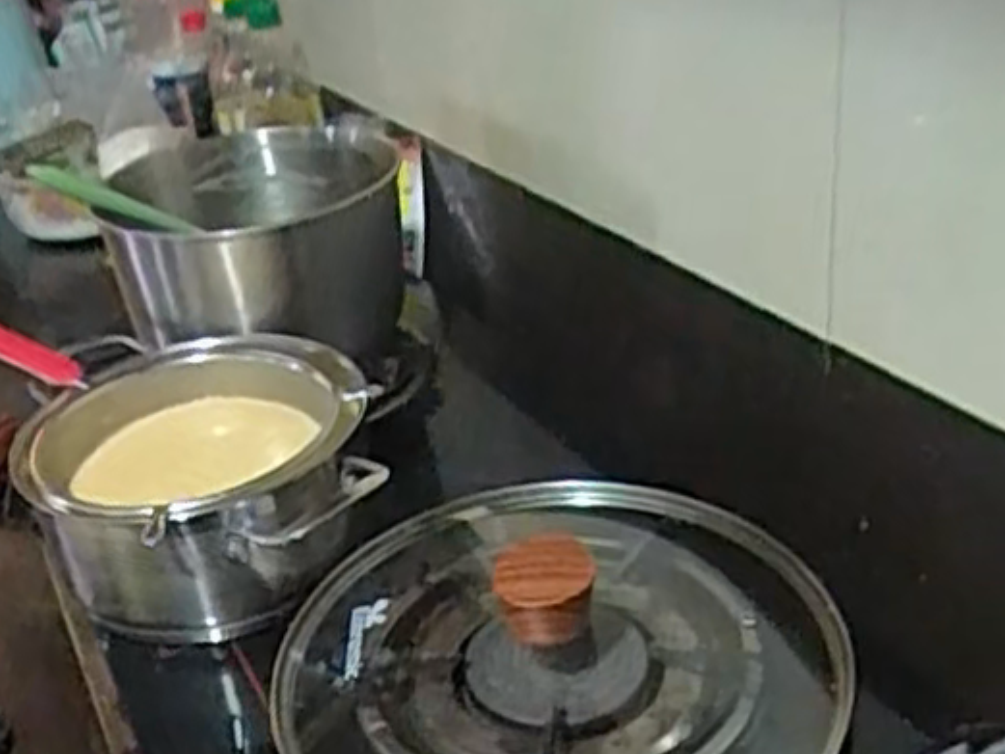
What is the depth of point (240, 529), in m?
0.701
